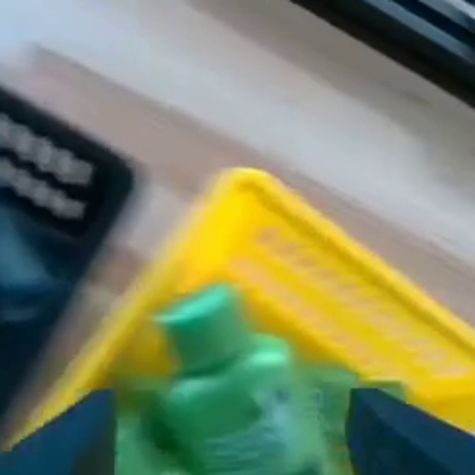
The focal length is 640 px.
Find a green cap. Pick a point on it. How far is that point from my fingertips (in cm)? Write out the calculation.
Where the fingertips would meet: pixel (244, 411), depth ~ 10.9 cm
Green cap: pixel (202, 322), depth ~ 16.2 cm
Forward = object depth - fingertip depth = 16.2 - 10.9 = 5.3 cm
Right of the fingertips ~ -0.6 cm
Down from the fingertips ~ -1.4 cm
Distance = sqrt(forward**2 + right**2 + down**2) = sqrt(5.3**2 + (-0.6)**2 + (-1.4)**2) = 5.5 cm
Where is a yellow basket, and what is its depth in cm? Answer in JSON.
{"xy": [324, 294], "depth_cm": 19.4}
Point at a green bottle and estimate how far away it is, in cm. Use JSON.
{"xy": [237, 412], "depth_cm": 16.3}
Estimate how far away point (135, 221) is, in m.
0.23
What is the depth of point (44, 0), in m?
0.23
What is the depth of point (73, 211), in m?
0.20
